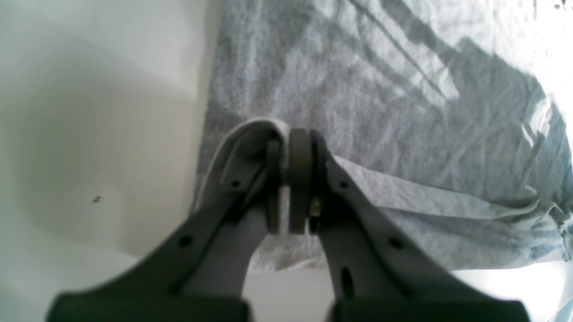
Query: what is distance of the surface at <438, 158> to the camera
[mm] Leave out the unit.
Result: 189
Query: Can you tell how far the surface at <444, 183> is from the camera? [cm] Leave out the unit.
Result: 19.4
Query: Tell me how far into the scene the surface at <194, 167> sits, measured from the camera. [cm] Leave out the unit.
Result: 12.5
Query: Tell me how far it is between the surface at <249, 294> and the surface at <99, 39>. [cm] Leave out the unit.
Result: 15.0
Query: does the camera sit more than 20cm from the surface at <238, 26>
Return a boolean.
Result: False
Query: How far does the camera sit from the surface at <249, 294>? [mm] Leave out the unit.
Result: 142
